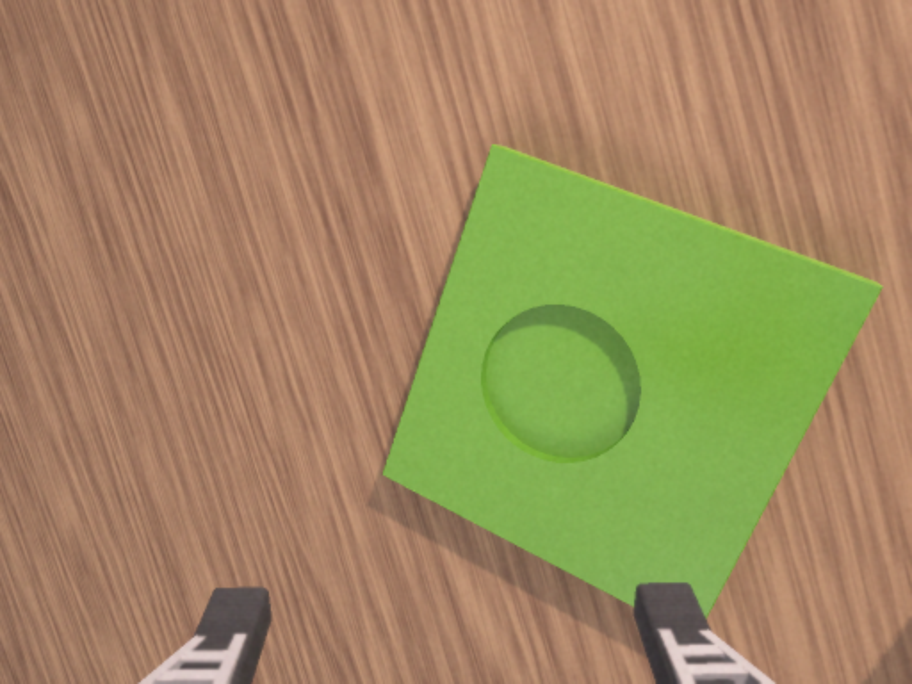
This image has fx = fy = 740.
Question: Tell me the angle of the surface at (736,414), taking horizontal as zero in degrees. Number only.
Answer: 0

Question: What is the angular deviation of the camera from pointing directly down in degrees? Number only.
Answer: 24

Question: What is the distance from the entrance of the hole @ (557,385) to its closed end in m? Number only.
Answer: 0.005

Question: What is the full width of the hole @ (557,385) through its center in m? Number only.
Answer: 0.051

